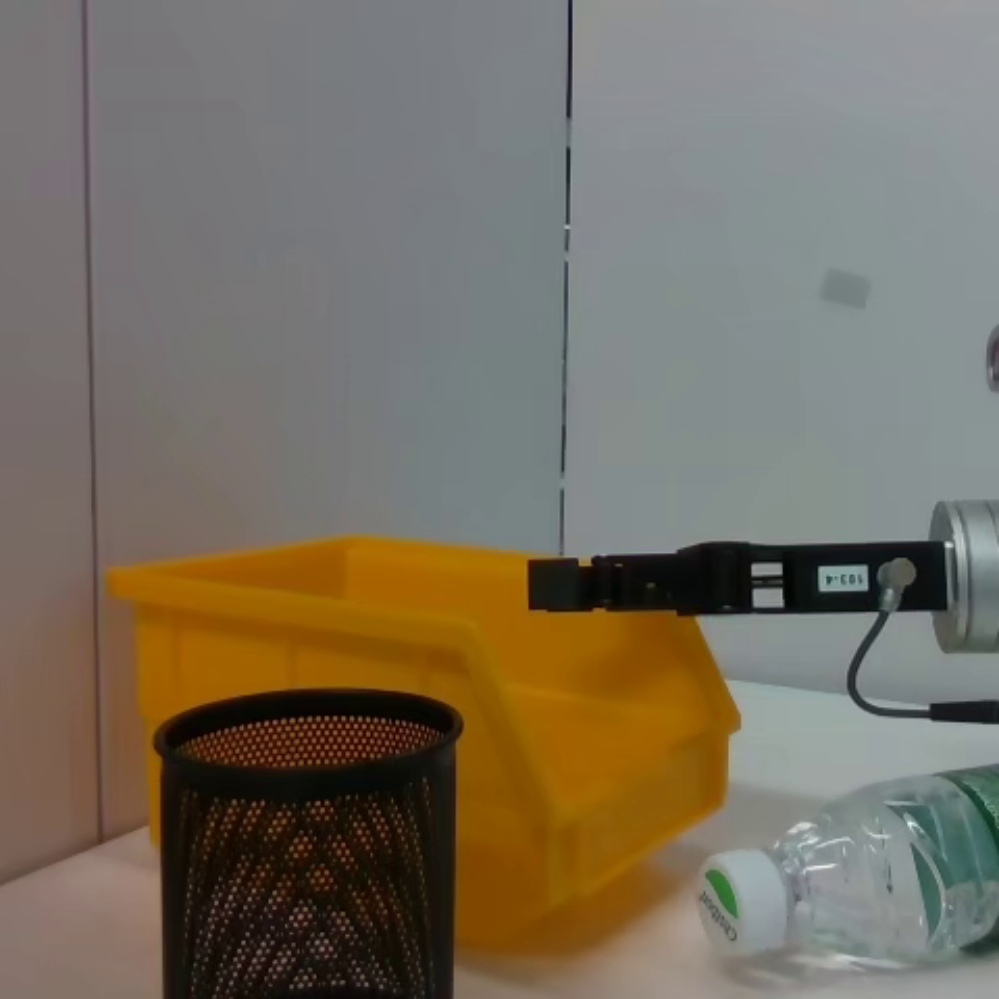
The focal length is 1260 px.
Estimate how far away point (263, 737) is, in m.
0.388
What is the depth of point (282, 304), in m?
0.621
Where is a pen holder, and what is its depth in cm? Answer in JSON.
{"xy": [309, 846], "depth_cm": 32.3}
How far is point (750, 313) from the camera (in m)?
0.839
